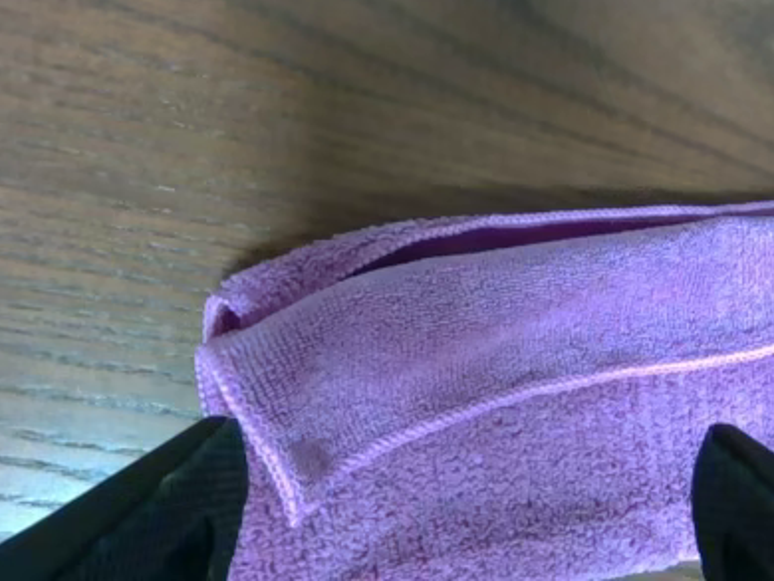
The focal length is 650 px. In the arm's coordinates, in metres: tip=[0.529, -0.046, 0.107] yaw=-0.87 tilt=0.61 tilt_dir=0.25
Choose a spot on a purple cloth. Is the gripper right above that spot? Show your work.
Purple cloth: pixel (475, 371)
Going straight down, the gripper lands at: (367, 371)
Gap right in the image ≈ 0.034 m
Gap up in the image ≈ -0.003 m
Image right, in the arm's axes = (cos(yaw), sin(yaw)) = (cos(-0.87), sin(-0.87)) = (0.645, -0.764)
Image up, in the arm's axes = (-sin(yaw), cos(yaw)) = (0.764, 0.645)
Move = gap right × image right + gap up × image up = 0.034 × (0.645, -0.764) + (-0.003) × (0.764, 0.645) = (0.020, -0.028) m
Target = tip + move = (0.529, -0.046) + (0.020, -0.028) = (0.549, -0.074) m
Distance to move = √(0.020² + (-0.028)²) = 0.034 m
Lined up (within 0.02 m)? 0.034 ≥ 0.02, so no
